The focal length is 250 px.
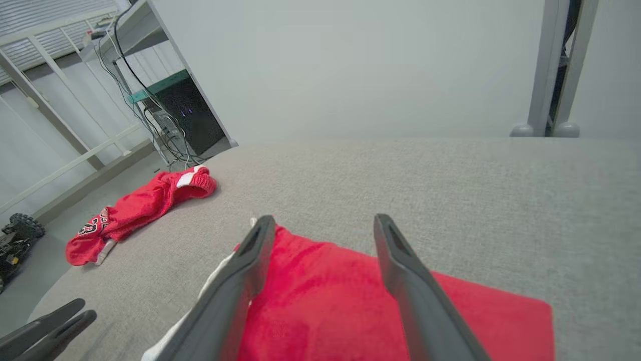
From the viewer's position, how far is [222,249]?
26.4 centimetres

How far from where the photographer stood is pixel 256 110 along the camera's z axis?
84.2cm

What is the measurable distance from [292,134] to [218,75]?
0.317 m

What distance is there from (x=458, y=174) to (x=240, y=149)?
0.440 meters

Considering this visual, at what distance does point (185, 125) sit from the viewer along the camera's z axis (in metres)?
1.711

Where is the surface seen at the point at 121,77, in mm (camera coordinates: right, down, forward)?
(-1129, -696, 1371)

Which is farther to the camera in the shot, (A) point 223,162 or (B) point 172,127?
(B) point 172,127

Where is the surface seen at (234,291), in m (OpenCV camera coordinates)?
(-0.025, 0.026, 0.070)

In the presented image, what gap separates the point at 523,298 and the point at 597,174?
15.7 centimetres

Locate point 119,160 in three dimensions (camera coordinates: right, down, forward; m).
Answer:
(-1.871, -0.363, 2.266)

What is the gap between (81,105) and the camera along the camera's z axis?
201.6cm

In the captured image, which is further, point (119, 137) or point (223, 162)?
point (119, 137)

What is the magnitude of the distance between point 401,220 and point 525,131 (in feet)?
1.502

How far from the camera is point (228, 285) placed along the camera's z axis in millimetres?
71

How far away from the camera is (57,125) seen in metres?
2.011

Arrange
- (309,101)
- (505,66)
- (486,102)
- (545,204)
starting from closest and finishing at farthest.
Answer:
(545,204), (505,66), (486,102), (309,101)

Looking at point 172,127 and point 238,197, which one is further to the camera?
point 172,127

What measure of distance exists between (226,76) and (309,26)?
1.220ft

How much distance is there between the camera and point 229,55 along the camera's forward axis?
2.440ft

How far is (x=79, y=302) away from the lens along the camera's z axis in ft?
0.721

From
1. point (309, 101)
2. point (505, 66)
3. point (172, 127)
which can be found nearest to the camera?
point (505, 66)

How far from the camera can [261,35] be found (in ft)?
2.120

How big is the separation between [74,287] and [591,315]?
533 mm
